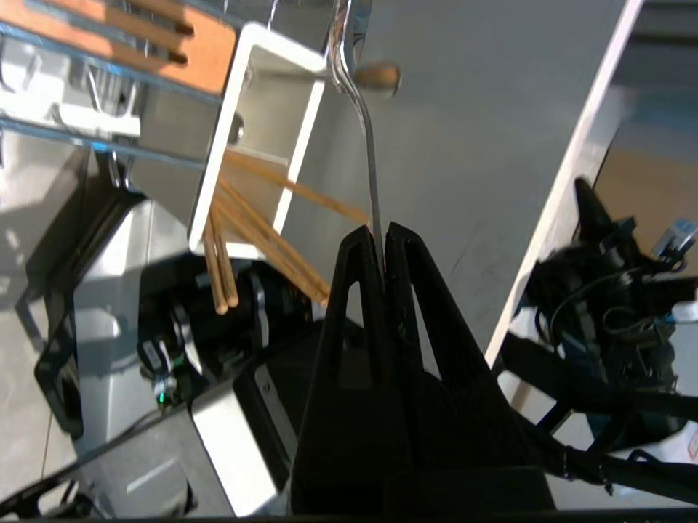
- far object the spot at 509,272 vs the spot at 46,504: the spot at 46,504
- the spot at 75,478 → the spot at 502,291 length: 0.441 meters
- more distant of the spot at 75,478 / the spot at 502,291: the spot at 75,478
